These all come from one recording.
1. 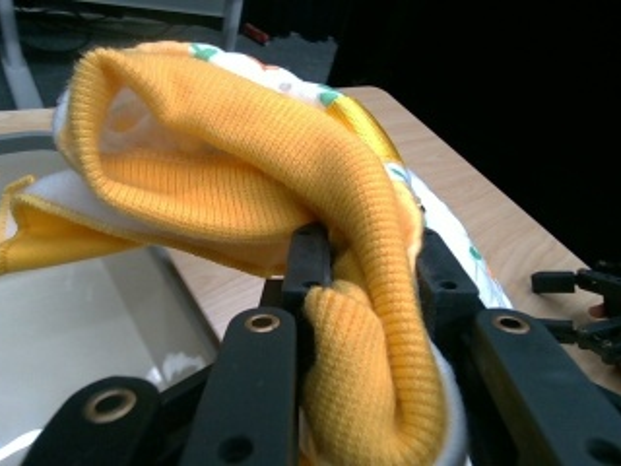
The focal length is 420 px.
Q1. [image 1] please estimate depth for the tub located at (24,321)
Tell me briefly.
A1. It's roughly 26.2 cm from the lens.

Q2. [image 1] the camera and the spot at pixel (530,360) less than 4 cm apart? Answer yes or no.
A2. no

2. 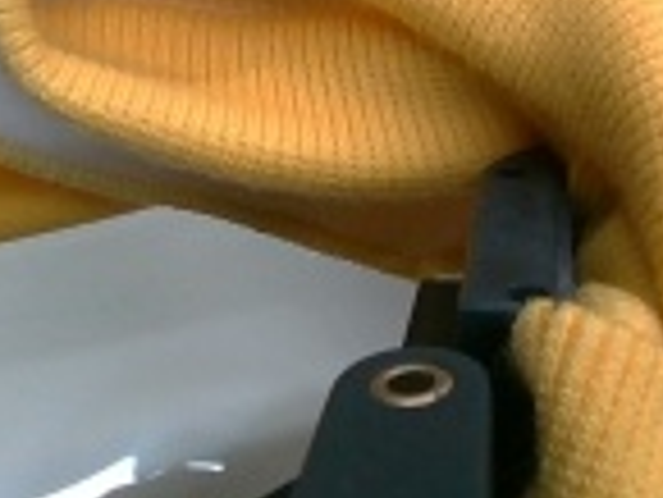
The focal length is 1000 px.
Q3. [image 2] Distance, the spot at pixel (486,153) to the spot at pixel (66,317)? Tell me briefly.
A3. Around 20.9 cm.

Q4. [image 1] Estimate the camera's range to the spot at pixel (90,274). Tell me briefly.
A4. Close to 29.4 cm.

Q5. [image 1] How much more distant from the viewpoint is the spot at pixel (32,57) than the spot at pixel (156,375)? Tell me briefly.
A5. That's about 126.1 cm.

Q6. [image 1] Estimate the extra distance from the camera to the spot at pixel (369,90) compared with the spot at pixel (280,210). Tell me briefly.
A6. The spot at pixel (369,90) sits 54.4 cm further back.

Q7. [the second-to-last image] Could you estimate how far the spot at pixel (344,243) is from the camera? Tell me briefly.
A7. 9.6 cm, roughly.

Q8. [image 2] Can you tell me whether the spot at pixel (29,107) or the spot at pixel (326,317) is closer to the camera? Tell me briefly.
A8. That would be the spot at pixel (29,107).

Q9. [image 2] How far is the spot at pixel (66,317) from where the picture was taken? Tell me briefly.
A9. Approximately 29.5 cm.

